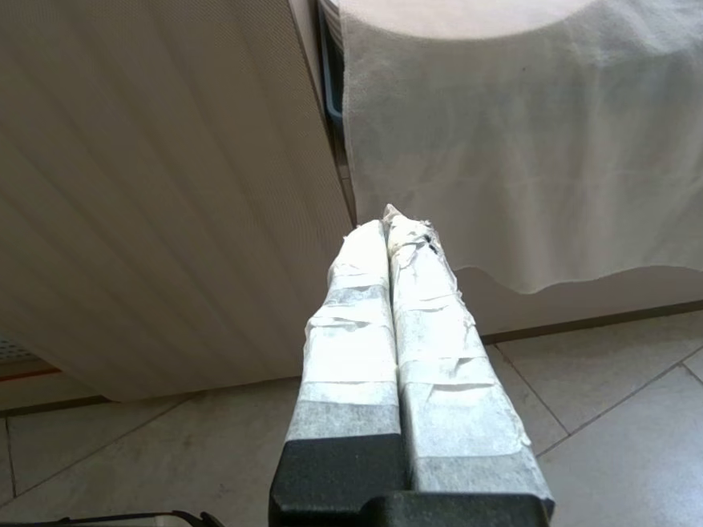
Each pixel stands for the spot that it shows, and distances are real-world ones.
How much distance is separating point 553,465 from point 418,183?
412 mm

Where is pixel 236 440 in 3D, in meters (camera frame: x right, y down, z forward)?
(-0.162, 0.250, 0.723)

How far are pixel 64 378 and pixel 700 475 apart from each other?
832 millimetres

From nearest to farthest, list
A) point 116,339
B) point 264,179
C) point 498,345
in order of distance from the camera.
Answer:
point 264,179 < point 116,339 < point 498,345

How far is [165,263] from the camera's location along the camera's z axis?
0.477 m

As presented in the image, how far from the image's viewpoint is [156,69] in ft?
1.022

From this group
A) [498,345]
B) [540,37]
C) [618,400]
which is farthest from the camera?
[498,345]

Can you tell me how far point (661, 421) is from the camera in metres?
0.634

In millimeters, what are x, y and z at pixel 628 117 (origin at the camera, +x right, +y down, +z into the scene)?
(209, -111, 387)

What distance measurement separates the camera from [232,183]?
39.9cm

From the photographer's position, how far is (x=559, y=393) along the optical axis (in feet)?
2.204

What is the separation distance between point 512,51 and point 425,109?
71 millimetres

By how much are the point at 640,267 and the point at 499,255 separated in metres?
0.203

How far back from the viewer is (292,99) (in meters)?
0.339

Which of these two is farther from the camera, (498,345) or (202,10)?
(498,345)

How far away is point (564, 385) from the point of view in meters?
0.678

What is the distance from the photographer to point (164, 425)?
2.480 ft

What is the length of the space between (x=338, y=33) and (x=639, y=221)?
317mm

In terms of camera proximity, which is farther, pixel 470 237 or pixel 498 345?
pixel 498 345

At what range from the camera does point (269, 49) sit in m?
0.308

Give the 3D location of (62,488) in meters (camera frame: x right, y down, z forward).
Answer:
(-0.417, 0.326, 0.731)

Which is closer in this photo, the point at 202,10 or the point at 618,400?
the point at 202,10

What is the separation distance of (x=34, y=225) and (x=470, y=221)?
1.221 feet
